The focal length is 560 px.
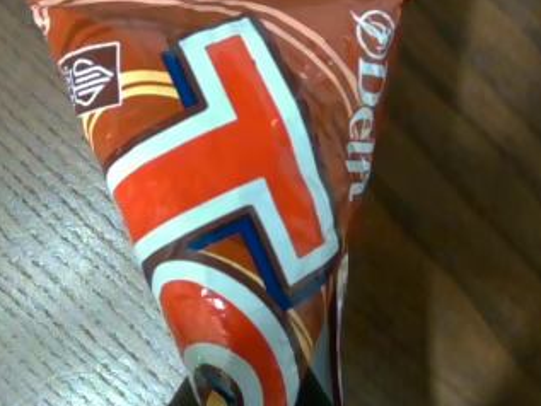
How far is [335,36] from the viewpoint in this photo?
73mm

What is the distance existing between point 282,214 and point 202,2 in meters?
0.03

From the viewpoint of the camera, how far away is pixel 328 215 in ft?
0.23

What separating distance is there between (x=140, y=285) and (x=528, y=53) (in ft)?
0.34

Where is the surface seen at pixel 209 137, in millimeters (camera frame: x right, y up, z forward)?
(-8, 8, 68)

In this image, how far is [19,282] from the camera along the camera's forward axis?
5.30 inches

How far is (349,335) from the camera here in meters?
0.13

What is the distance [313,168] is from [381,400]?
0.08m

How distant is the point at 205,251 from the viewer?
0.07m

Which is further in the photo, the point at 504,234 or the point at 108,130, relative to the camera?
the point at 504,234

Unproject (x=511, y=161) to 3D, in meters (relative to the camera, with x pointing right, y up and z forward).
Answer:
(0.053, 0.009, 0.124)

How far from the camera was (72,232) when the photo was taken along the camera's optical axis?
13.2 cm

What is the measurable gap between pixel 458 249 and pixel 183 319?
0.08 metres

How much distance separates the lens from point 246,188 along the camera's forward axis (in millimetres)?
67

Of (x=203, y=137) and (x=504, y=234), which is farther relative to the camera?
(x=504, y=234)

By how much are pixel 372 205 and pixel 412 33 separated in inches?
1.53

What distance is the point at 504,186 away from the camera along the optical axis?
4.92 inches

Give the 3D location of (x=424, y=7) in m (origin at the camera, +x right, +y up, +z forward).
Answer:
(0.033, 0.043, 0.121)

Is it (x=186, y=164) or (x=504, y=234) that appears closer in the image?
(x=186, y=164)

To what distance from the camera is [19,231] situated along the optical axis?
0.436 ft

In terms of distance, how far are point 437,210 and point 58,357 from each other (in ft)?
0.32
